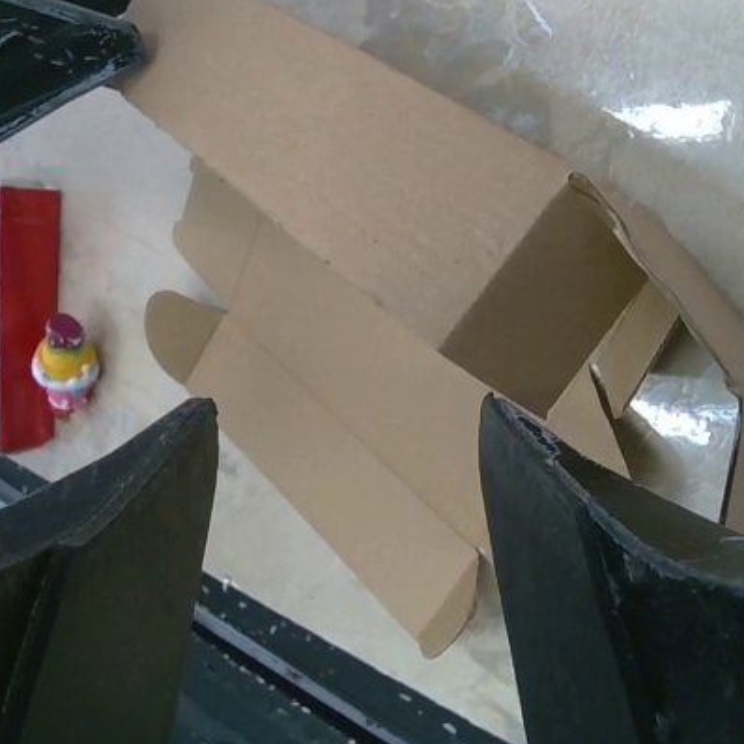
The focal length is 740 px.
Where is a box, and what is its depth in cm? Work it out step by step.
Pixel: (10, 217)
Edge pixels: (14, 186), (14, 451)
Apparent size = 451 - 186 = 265 px
Physical size: about 18.5 cm
Depth = focal length * physical size / apparent size = 740 * 18.5 / 265 = 51.7 cm
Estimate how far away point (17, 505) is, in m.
0.090
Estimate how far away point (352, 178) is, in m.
0.186
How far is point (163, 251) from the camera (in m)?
0.421
